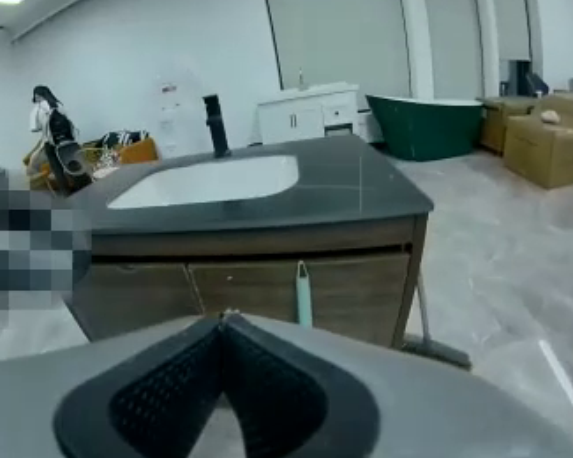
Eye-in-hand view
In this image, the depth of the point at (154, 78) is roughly 2.76 meters.
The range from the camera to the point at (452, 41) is 2.52 meters.
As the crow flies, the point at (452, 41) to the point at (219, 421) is 3.88 meters.
